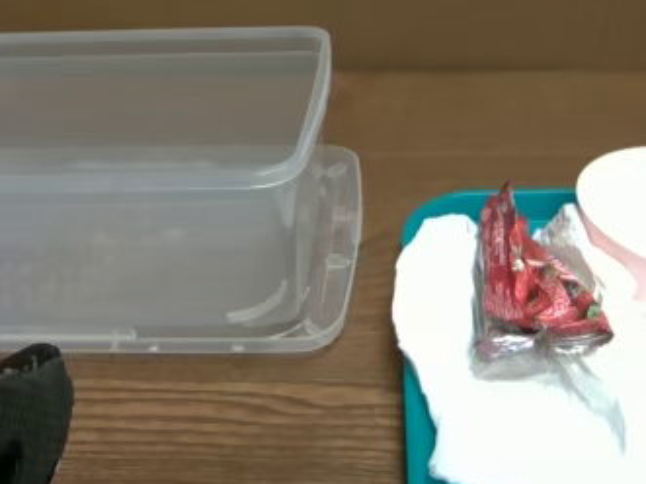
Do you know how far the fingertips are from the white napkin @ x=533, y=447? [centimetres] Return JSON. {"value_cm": 18.5}
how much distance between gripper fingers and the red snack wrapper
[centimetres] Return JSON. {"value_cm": 22.1}
